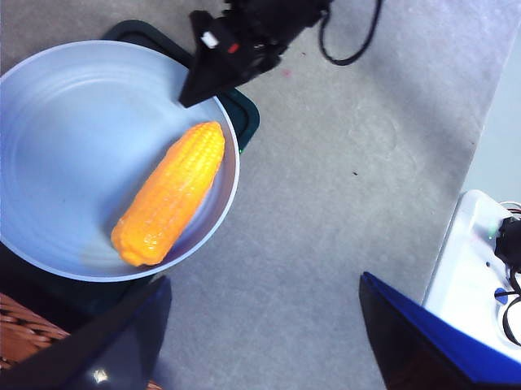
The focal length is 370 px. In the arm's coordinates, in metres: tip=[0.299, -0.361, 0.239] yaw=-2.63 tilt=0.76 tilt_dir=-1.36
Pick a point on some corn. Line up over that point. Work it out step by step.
Corn: at (171, 195)
Spot straight below the gripper: (201, 315)
Error right in the picture: about -0.034 m
Error up in the picture: about 0.087 m
Picture right, in the arm's axes = (cos(yaw), sin(yaw)) = (cos(-2.63), sin(-2.63)) = (-0.872, -0.490)
Picture up, in the arm's axes = (-sin(yaw), cos(yaw)) = (0.490, -0.872)
Move = error right * picture right + error up * picture up = -0.034 * (-0.872, -0.490) + 0.087 * (0.490, -0.872) = (0.072, -0.059) m
Goal = tip + move = (0.299, -0.361) + (0.072, -0.059) = (0.371, -0.420) m
Distance to move = sqrt(0.072^2 + (-0.059)^2) = 0.093 m
Lined up to begin with (within 0.02 m)? 0.093 >= 0.02, so no
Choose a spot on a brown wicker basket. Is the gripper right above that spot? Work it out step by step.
Brown wicker basket: at (26, 332)
Spot straight below the gripper: (201, 315)
Error right in the picture: about -0.112 m
Error up in the picture: about -0.014 m
Picture right, in the arm's axes = (cos(yaw), sin(yaw)) = (cos(-2.63), sin(-2.63)) = (-0.872, -0.490)
Picture up, in the arm's axes = (-sin(yaw), cos(yaw)) = (0.490, -0.872)
Move = error right * picture right + error up * picture up = -0.112 * (-0.872, -0.490) + (-0.014) * (0.490, -0.872) = (0.091, 0.067) m
Goal = tip + move = (0.299, -0.361) + (0.091, 0.067) = (0.390, -0.294) m
Distance to move = sqrt(0.091^2 + 0.067^2) = 0.113 m
Lined up (within 0.02 m)? 0.113 >= 0.02, so no
